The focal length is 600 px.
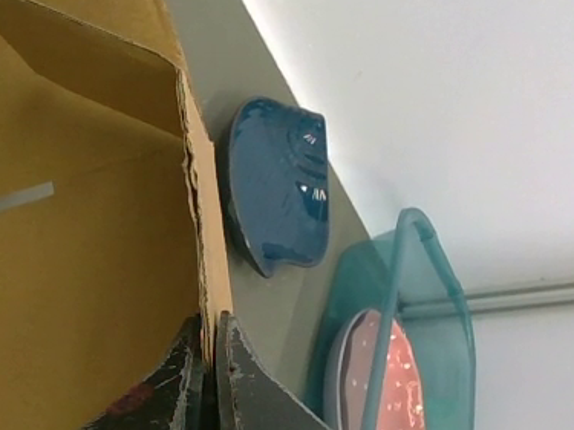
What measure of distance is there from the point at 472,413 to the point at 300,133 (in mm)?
376

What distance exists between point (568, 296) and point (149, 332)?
0.69 m

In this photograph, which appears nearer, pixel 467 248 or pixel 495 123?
pixel 495 123

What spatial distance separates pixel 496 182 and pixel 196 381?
0.65 meters

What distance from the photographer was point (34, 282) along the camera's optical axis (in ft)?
0.65

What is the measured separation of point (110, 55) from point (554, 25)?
50.7cm

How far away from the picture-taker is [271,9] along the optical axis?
0.61 m

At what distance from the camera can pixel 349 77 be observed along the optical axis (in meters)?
0.64

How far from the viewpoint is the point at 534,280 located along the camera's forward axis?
0.78 m

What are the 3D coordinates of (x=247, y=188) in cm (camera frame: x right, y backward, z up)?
(-3.4, -50.0, 2.1)

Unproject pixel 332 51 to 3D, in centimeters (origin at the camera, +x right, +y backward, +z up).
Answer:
(4.6, -62.8, 16.6)

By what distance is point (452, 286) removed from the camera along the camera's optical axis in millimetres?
736

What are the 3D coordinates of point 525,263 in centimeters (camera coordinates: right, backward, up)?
(29.1, -76.1, -6.1)

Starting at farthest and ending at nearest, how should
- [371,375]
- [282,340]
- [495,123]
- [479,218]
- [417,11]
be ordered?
[479,218]
[495,123]
[417,11]
[282,340]
[371,375]

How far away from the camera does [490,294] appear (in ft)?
2.62

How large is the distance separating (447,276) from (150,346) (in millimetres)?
589

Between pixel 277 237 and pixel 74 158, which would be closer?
pixel 74 158

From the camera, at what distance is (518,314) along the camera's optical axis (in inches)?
30.89

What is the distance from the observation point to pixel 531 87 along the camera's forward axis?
606 millimetres

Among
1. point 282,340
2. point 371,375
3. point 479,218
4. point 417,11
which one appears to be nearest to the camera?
point 371,375

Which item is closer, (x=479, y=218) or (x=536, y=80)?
(x=536, y=80)

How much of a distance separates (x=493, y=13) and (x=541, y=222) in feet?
0.86

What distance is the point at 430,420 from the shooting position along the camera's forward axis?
693mm
